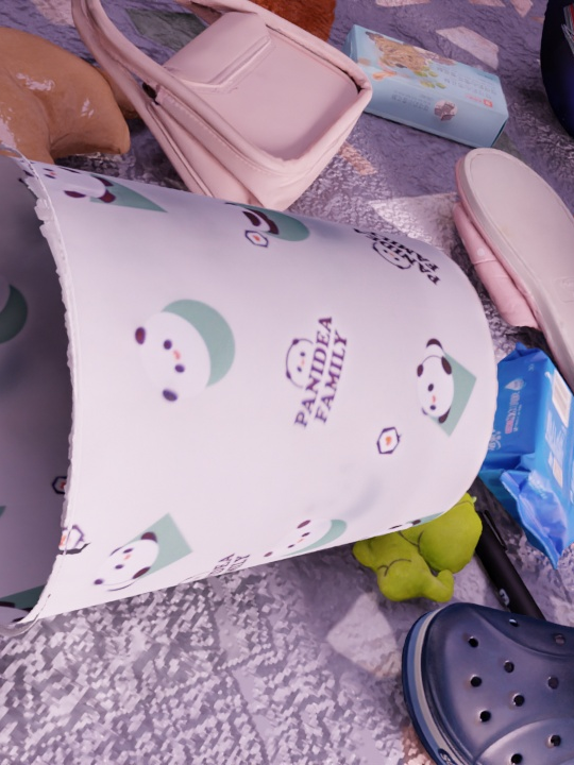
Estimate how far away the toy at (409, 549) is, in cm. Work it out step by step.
Edge pixels: (352, 553), (474, 499)
Physical size ~ 8.8 cm
Size in the image = sqrt((474 - 352)**2 + (553 - 499)**2) = 133 px
Focal length ~ 980 px
Depth = focal length * physical size / size in the image = 980 * 8.8 / 133 = 64.8 cm
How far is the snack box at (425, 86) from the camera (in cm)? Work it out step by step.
Edge pixels: (343, 49), (507, 108)
Physical size ~ 18.0 cm
Size in the image = sqrt((507 - 343)**2 + (108 - 49)**2) = 174 px
Depth = focal length * physical size / size in the image = 980 * 18.0 / 174 = 101.4 cm
